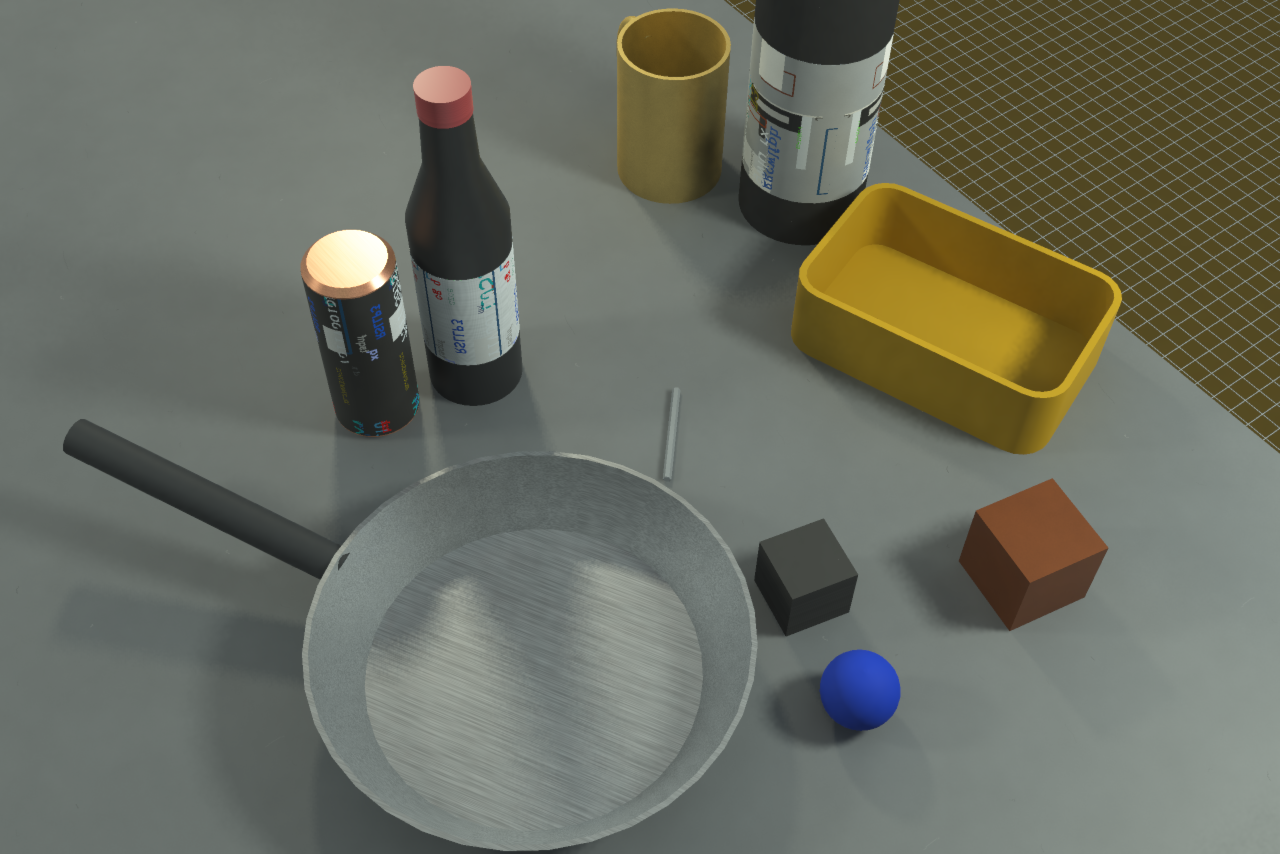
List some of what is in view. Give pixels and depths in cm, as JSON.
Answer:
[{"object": "bottle", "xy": [461, 250], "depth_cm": 81.7}, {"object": "can", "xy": [361, 331], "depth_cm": 82.9}]

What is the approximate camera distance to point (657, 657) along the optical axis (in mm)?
813

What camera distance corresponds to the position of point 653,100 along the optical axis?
3.183 ft

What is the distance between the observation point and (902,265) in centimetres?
100.2

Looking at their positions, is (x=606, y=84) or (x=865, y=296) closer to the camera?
(x=865, y=296)

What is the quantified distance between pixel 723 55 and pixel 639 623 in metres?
0.404

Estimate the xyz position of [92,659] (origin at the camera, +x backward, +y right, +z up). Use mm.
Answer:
(-813, -304, -129)

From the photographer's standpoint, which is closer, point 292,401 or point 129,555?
point 129,555

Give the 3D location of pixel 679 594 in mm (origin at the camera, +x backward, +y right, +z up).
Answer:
(-836, 23, -96)

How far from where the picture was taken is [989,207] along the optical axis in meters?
2.139

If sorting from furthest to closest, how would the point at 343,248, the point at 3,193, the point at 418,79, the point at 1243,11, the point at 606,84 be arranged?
1. the point at 1243,11
2. the point at 606,84
3. the point at 3,193
4. the point at 343,248
5. the point at 418,79

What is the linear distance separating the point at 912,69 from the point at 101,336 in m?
1.662

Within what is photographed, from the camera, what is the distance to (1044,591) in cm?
80.9

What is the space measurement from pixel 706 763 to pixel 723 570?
0.119 meters

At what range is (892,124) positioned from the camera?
88.53 inches

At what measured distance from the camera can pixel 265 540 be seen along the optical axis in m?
0.806

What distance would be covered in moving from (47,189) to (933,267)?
627 mm

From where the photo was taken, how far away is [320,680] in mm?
765
